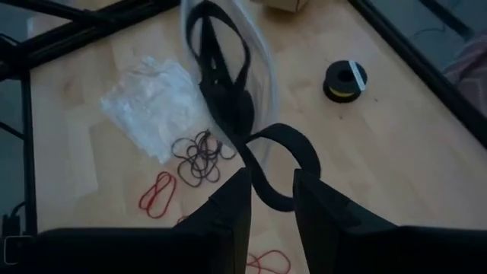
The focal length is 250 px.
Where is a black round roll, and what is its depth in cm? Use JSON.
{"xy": [345, 80], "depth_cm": 42.4}
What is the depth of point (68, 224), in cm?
41.5
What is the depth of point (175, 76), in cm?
50.5
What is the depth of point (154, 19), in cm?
58.4
